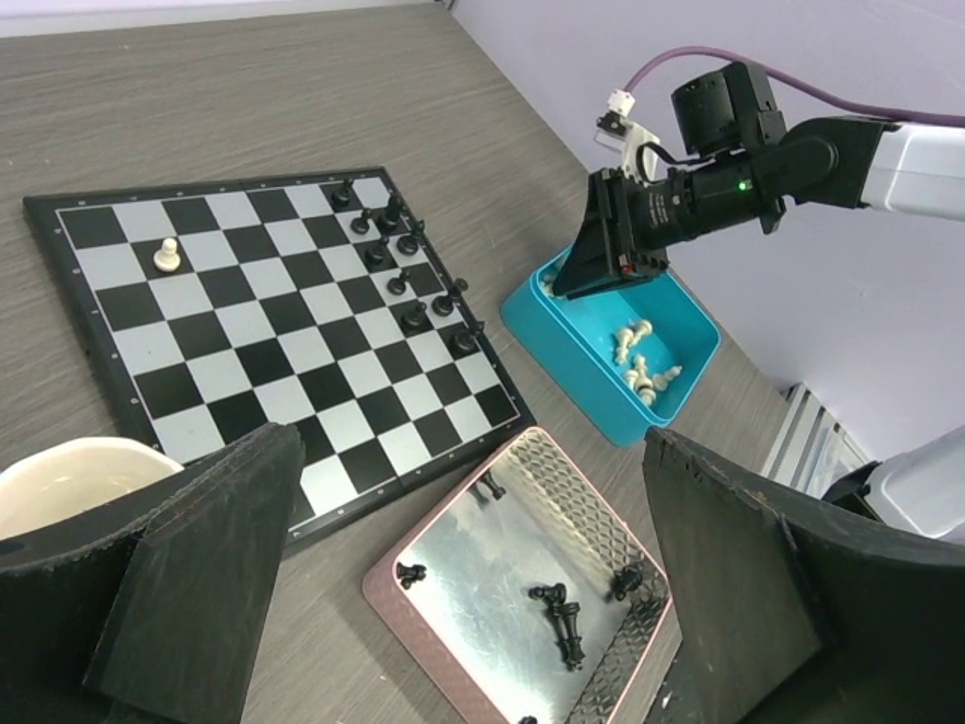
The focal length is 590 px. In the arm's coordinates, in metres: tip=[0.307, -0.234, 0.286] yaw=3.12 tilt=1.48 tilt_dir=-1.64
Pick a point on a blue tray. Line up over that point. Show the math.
Blue tray: at (567, 335)
Where the gripper would land: (260, 620)
Gap right in the image ≈ 0.208 m
Gap up in the image ≈ 0.246 m
Image right, in the arm's axes = (cos(yaw), sin(yaw)) = (cos(3.12), sin(3.12)) = (-1.000, 0.022)
Image up, in the arm's axes = (-sin(yaw), cos(yaw)) = (-0.022, -1.000)
Move = gap right * image right + gap up * image up = 0.208 * (-1.000, 0.022) + 0.246 * (-0.022, -1.000) = (-0.213, -0.241) m
Goal = tip + move = (0.307, -0.234) + (-0.213, -0.241) = (0.094, -0.475) m
Distance to move = sqrt((-0.213)^2 + (-0.241)^2) = 0.322 m
Lined up before the move (within 0.02 m)? 0.322 >= 0.02, so no
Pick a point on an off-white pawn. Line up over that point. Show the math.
Off-white pawn: at (166, 257)
Where the gripper would land: (260, 620)
Gap right in the image ≈ -0.110 m
Gap up in the image ≈ 0.214 m
Image right, in the arm's axes = (cos(yaw), sin(yaw)) = (cos(3.12), sin(3.12)) = (-1.000, 0.022)
Image up, in the arm's axes = (-sin(yaw), cos(yaw)) = (-0.022, -1.000)
Move = gap right * image right + gap up * image up = -0.110 * (-1.000, 0.022) + 0.214 * (-0.022, -1.000) = (0.105, -0.216) m
Goal = tip + move = (0.307, -0.234) + (0.105, -0.216) = (0.412, -0.450) m
Distance to move = sqrt(0.105^2 + (-0.216)^2) = 0.240 m
Lined up before the move (within 0.02 m)? 0.240 >= 0.02, so no
